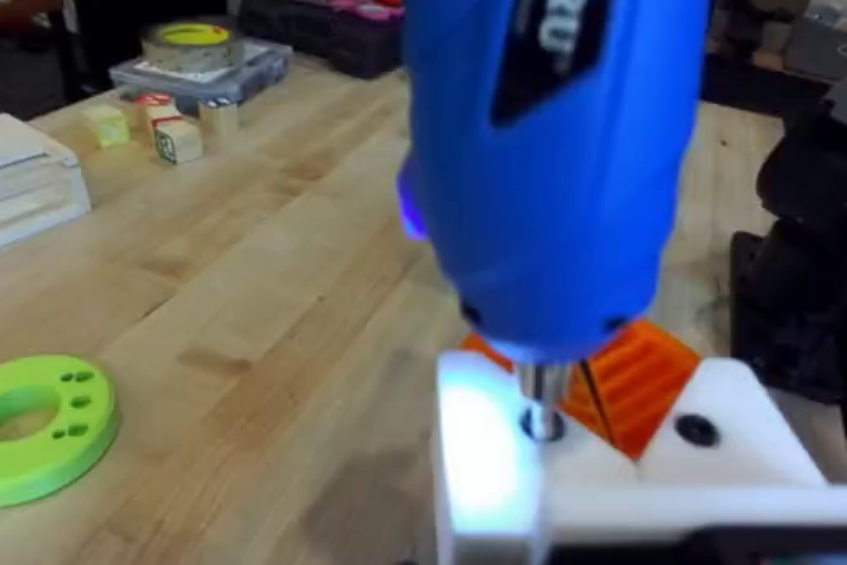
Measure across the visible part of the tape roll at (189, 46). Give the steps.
Actual size ≈ 10.6 cm
Edges: (143, 47), (240, 47)
Apparent size = 240 - 143 = 97 px
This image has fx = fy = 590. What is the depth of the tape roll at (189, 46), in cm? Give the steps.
Depth = focal length * actual size / apparent size = 590 * 10.6 / 97 = 64.5 cm
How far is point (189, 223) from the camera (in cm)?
49.5
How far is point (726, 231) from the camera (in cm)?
57.0
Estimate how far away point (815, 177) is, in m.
0.382
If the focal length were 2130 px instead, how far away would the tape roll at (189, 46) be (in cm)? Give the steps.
Depth = focal length * actual size / apparent size = 2130 * 10.6 / 97 = 232.8 cm
